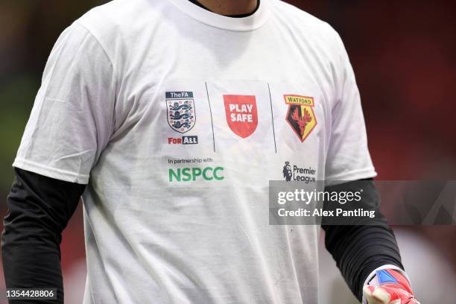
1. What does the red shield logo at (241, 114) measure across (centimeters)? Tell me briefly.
Close to 5 cm.
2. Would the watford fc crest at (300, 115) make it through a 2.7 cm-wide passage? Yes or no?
No.
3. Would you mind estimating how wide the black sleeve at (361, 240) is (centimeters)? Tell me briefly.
Close to 13 cm.
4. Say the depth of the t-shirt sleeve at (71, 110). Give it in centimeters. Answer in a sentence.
I'd say 181 cm.
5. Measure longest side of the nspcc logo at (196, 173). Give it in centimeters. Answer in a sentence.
It measures roughly 9 cm.
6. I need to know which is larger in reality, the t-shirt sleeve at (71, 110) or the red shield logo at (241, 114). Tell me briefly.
The t-shirt sleeve, in real size.
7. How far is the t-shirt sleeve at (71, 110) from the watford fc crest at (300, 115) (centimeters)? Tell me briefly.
Approximately 42 cm.
